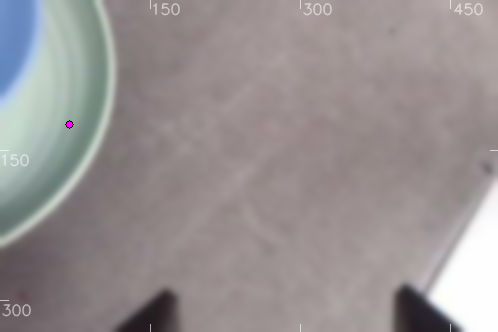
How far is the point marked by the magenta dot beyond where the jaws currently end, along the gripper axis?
7.6 inches.
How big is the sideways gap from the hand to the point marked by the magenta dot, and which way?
Left 3.9 inches.
